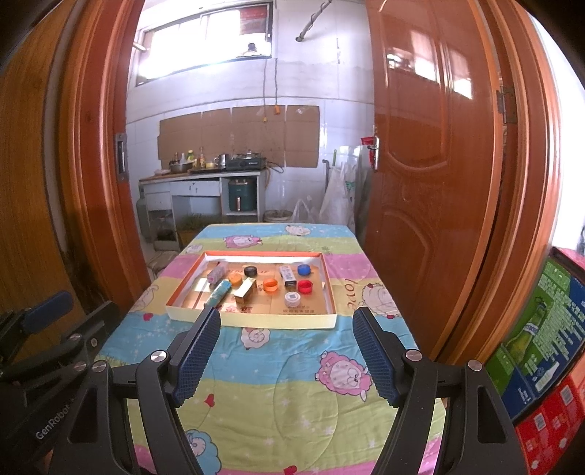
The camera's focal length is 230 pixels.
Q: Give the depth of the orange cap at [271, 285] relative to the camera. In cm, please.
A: 45.9 cm
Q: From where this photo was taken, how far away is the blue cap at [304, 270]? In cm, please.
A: 50.8 cm
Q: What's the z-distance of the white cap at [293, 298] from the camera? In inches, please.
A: 16.3 in
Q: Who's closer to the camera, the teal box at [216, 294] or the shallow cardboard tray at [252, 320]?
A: the shallow cardboard tray
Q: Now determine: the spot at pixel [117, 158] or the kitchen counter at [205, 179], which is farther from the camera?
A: the kitchen counter at [205, 179]
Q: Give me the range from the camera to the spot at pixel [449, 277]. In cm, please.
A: 53.1 cm
